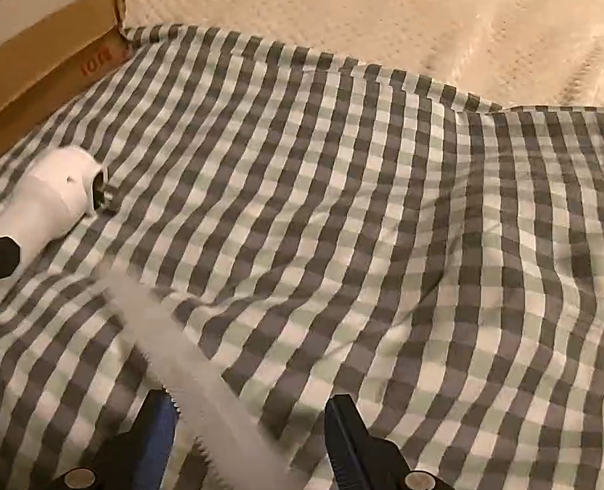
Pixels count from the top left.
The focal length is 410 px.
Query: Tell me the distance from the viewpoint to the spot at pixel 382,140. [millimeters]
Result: 246mm
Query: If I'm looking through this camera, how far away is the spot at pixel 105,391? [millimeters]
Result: 133mm
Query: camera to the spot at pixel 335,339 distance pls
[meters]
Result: 0.149m
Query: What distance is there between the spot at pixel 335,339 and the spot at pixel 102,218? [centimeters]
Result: 15.0cm
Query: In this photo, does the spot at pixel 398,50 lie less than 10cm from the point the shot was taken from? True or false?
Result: false
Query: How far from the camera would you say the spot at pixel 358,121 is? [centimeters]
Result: 25.3cm
